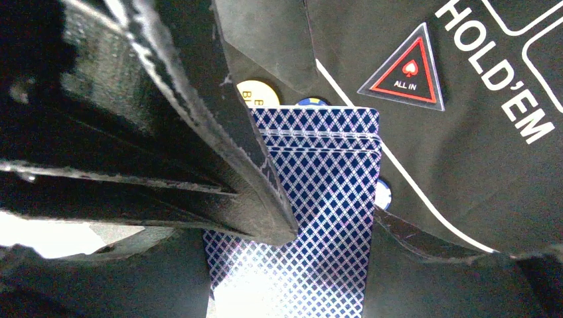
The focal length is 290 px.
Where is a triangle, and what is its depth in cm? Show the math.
Position in the image: (403, 81)
Endpoints: (366, 81), (435, 66)
Apparent size = sqrt((435 - 366)^2 + (81 - 66)^2) = 71 px
Real size ≈ 5.5 cm
Distance from the camera = focal length * real size / apparent size = 290 * 5.5 / 71 = 22.5 cm
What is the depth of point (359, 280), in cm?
10.7
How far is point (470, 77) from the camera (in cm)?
23.2
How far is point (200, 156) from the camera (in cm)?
6.4
